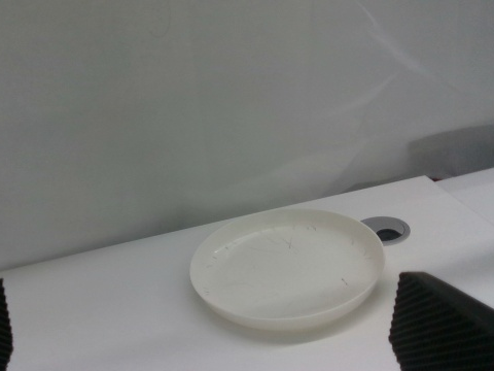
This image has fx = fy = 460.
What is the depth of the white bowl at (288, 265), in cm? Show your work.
True size ≈ 17.6 cm
Edge pixels: (189, 270), (383, 270)
Size in the image = 383 - 189 = 194 px
Depth = focal length · true size / size in the image = 460 · 17.6 / 194 = 41.7 cm
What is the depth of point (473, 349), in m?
0.09
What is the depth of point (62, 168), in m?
0.56
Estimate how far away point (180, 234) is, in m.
0.58
